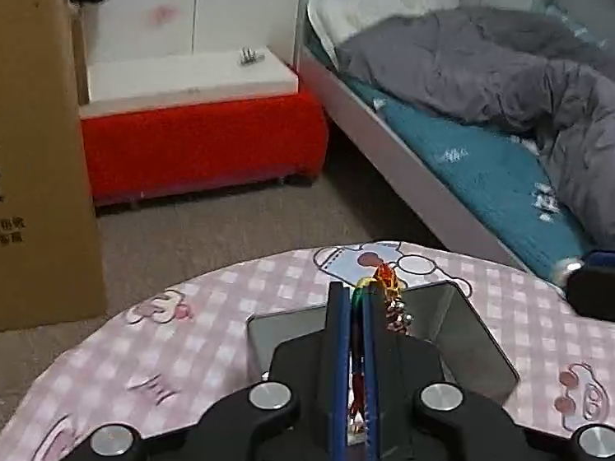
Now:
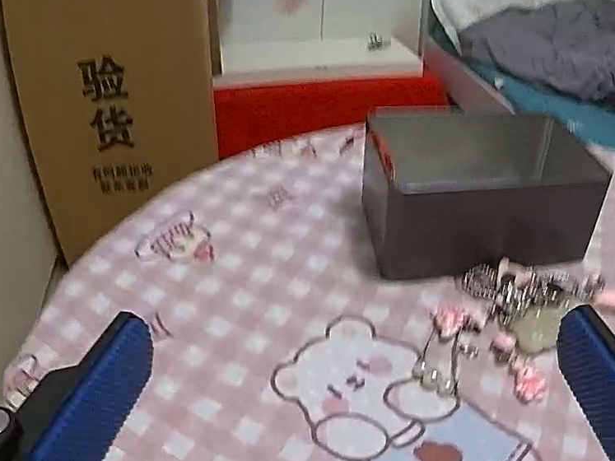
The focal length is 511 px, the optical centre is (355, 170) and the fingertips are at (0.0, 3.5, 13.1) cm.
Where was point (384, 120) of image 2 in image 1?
[261, 321]
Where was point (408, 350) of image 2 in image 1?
out of view
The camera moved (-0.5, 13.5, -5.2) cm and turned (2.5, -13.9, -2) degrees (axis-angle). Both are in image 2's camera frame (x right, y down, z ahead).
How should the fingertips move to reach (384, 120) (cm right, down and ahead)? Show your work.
Match in image 1: (261, 321)
Lens distortion: small
Corrected for the turn = (261, 321) rotated by (-2.5, 13.9, 2) degrees = (380, 342)
Disparity in y = 342 − 120 = 222 px
Pixels from centre = 342 − 170 = 172 px
Depth = (focal length × move down − pixels from centre × move ahead) ÷ disparity = (511 × 13.5 − 172 × (-5.2)) ÷ 222 = (6898.5 − (-894.4)) ÷ 222 = 7792.9 ÷ 222 = 35.1 cm
Right of the camera = (x − centre x) × depth ÷ focal length = (384 − 355) × 35.1 ÷ 511 = 2.0 cm
Down from the camera = (y − centre y) × depth ÷ focal length = (120 − 170) × 35.1 ÷ 511 = -3.4 cm
From the fingertips = (right, down, depth) − fingertips = (2.0, -3.4, 35.1) − (0.0, 3.5, 13.1) = (2.0, -6.9, 22.0) cm
Between the fingers? no
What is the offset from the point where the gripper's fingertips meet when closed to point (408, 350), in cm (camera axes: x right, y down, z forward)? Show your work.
Match in image 1: out of view, so can't triangulate
Depth ≈ 25.6 cm
Right of the camera ≈ 2.8 cm
Down from the camera ≈ 9.4 cm
From the fingertips = (right, down, depth) − fingertips = (2.8, 9.4, 25.6) − (0.0, 3.5, 13.1) = (2.8, 5.9, 12.5) cm
Between the fingers? no
